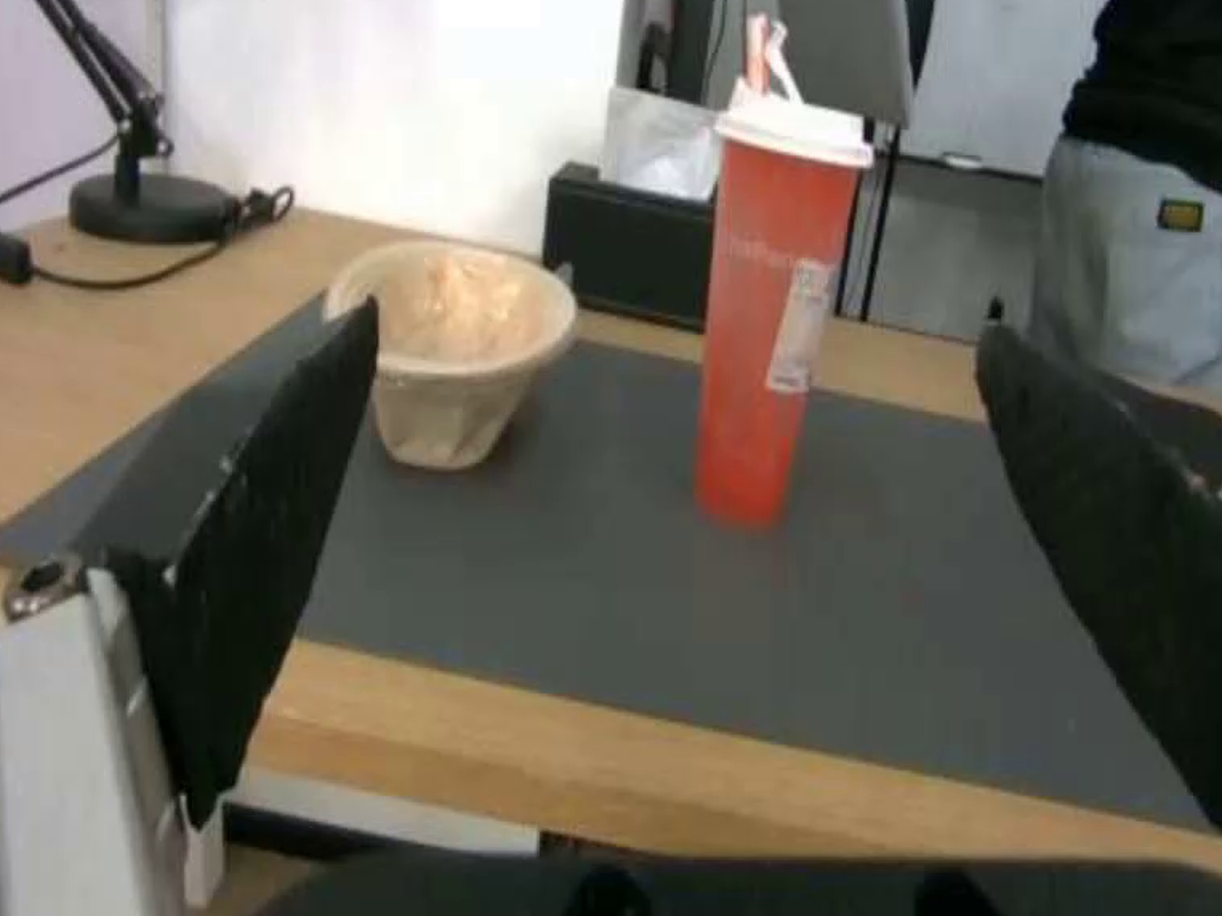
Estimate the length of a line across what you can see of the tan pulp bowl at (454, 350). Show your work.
Physical span ≈ 13.4 cm
Opposite edges: (345, 269), (519, 399)
Apparent span = √((519 − 345)² + (399 − 269)²) = 217 px
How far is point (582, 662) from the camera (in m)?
0.345
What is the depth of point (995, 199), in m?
2.838
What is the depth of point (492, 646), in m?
0.343
